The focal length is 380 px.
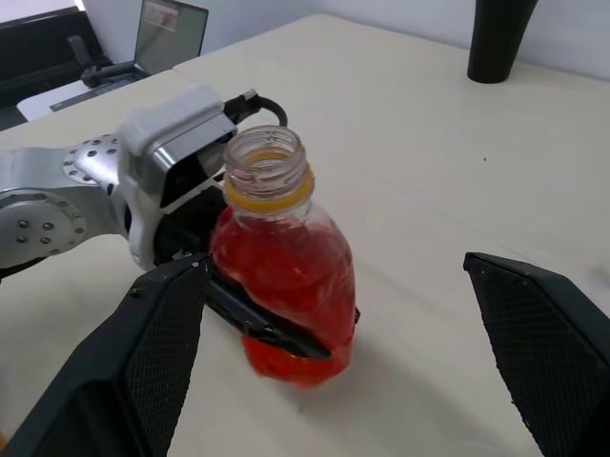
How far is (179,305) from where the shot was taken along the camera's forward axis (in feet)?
0.266

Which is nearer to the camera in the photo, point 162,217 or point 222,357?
point 162,217

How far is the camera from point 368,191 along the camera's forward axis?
1.341ft

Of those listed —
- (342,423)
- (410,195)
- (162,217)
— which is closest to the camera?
(162,217)

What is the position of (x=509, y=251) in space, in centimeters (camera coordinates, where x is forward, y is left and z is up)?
(33.6, -18.7, -1.9)

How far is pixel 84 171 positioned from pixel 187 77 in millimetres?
540

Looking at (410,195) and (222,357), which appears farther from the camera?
(410,195)

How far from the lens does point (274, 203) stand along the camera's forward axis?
136 mm

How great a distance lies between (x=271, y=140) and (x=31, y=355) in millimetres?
295

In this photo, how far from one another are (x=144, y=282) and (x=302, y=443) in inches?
8.03

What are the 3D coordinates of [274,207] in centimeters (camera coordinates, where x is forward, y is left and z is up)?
(13.7, 1.0, 0.9)

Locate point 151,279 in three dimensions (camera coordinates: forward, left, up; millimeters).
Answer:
(80, 32, -10)

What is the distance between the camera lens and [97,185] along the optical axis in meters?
0.222

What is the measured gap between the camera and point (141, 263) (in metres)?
0.206

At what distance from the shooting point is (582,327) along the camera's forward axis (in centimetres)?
6.4

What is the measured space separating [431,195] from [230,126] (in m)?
0.288

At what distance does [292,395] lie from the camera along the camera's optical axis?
25.8 centimetres

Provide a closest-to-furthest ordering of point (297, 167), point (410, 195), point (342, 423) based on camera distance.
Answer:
1. point (297, 167)
2. point (342, 423)
3. point (410, 195)

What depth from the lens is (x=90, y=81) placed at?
1.054 meters

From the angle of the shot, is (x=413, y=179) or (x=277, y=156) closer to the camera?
(x=277, y=156)

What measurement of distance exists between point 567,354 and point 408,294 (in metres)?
0.251

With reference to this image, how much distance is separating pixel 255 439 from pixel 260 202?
0.179m

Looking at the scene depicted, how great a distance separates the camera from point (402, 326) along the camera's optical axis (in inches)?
11.42
